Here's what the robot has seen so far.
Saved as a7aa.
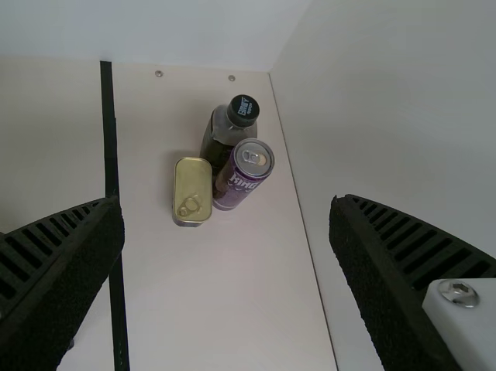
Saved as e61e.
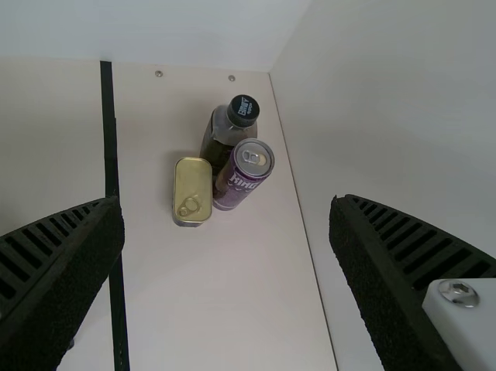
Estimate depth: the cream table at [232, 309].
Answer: About 17.9 inches
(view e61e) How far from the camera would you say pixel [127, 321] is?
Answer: About 16.0 inches
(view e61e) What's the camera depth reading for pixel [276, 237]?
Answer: About 20.5 inches
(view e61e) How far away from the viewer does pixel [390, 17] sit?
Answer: About 13.9 inches
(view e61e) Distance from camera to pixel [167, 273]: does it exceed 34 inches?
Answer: No
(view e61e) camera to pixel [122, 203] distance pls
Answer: About 18.0 inches
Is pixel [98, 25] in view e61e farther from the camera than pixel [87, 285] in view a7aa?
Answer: Yes
